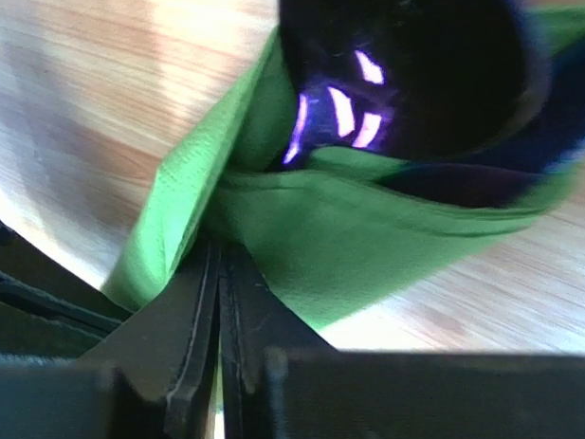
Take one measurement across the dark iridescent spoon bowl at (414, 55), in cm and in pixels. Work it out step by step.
Actual span ≈ 3.9 cm
Edges: (280, 35), (535, 35)
Span in the image = 535 - 280 = 255 px
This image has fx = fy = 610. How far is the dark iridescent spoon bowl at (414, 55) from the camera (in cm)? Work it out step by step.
Depth = focal length × actual span / span in the image = 610 × 3.9 / 255 = 9.3 cm
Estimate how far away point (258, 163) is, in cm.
12.4
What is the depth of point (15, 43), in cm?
16.8
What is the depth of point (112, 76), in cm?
15.0
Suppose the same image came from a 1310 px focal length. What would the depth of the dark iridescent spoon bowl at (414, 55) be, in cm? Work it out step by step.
Depth = focal length × actual span / span in the image = 1310 × 3.9 / 255 = 20.0 cm
